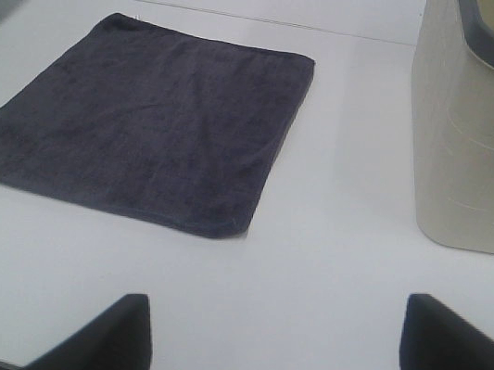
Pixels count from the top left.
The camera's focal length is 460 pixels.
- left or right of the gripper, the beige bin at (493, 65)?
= right
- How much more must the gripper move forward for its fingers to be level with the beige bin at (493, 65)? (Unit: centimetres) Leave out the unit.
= 20.8
